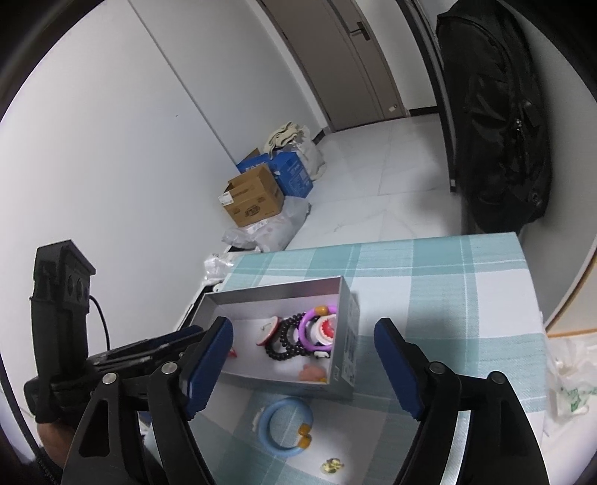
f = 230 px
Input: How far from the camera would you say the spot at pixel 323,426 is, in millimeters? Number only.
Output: 163
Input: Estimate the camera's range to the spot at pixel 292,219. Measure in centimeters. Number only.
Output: 113.9
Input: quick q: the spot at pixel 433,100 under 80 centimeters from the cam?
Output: no
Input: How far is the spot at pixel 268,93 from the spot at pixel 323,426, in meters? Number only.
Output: 2.021
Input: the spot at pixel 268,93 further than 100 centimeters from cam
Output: yes
